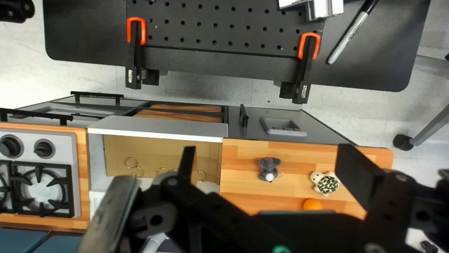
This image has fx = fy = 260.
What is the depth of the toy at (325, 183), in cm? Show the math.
Actual span ≈ 5.8 cm
Opposite edges: (318, 171), (331, 192)
Span in pixels = √((331 - 318)² + (192 - 171)²) = 25 px
Depth = focal length × actual span / span in pixels = 260 × 5.8 / 25 = 60.3 cm
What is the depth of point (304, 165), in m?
0.61
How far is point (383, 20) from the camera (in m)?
0.43
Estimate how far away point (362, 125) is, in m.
1.18
